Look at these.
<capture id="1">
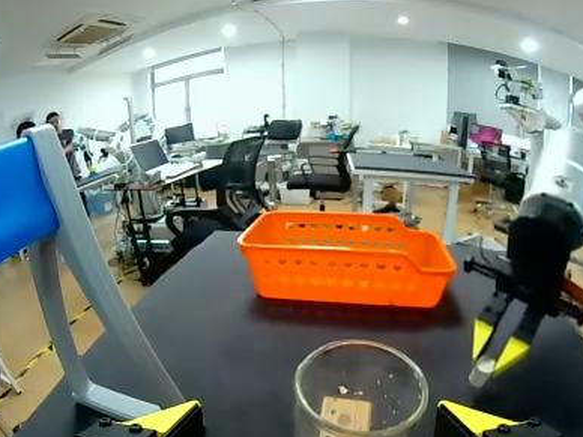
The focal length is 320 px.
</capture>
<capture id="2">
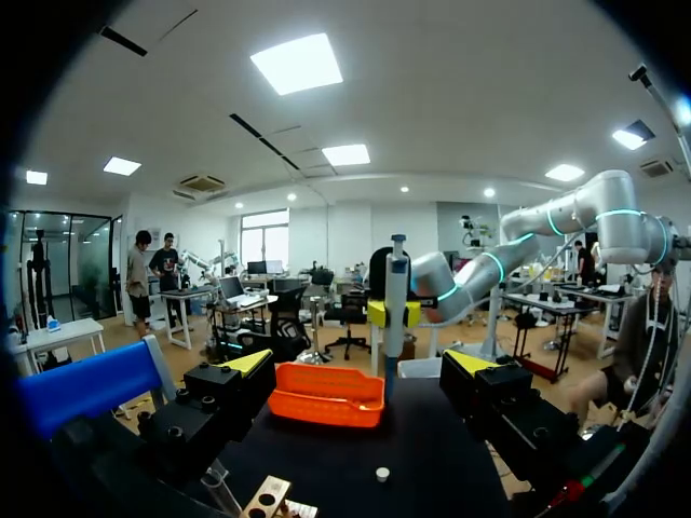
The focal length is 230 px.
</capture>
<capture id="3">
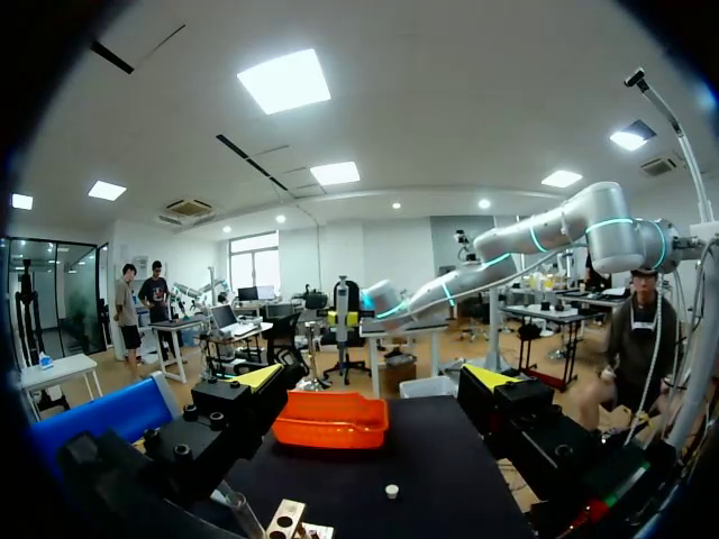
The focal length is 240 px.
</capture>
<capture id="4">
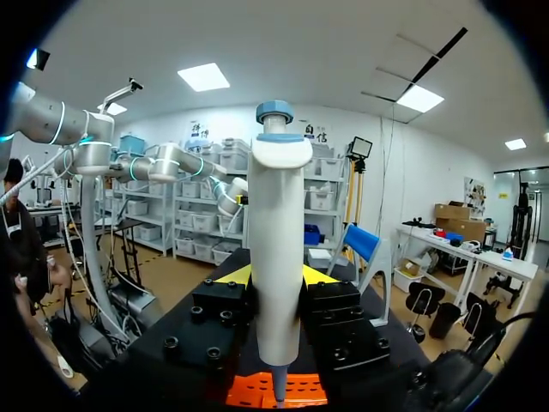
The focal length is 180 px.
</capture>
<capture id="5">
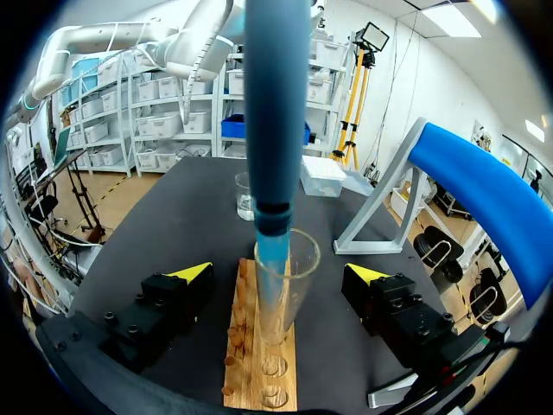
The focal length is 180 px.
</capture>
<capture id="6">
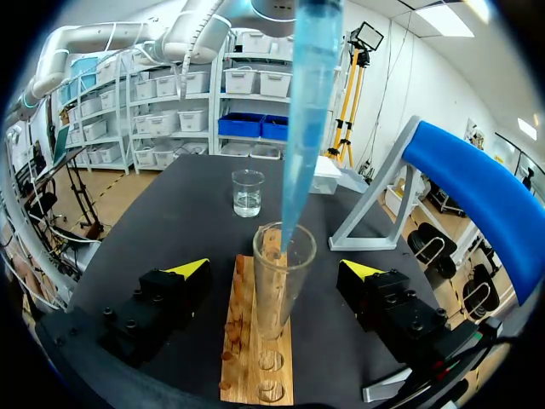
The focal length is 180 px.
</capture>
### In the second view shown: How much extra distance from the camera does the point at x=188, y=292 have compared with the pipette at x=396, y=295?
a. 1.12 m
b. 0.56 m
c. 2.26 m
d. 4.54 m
c

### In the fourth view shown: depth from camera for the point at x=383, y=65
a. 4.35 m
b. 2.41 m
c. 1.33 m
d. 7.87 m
c

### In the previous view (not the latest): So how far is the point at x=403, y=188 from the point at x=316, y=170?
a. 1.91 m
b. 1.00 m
a

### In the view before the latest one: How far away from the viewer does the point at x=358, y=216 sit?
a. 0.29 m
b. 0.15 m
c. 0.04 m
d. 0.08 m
a

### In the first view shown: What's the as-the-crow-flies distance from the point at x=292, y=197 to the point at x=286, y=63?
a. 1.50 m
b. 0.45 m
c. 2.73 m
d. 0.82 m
c

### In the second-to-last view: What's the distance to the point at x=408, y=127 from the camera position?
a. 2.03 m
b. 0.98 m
a

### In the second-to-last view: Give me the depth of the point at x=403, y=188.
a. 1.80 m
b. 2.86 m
a

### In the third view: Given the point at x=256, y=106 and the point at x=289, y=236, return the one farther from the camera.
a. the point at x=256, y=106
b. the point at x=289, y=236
b

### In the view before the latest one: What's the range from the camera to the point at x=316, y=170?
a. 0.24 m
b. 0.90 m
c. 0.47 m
c

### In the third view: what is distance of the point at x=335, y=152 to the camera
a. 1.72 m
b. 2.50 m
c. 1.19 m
b

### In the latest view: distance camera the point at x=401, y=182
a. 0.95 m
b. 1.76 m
b

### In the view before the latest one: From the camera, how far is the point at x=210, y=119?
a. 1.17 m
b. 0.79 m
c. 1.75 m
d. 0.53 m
c

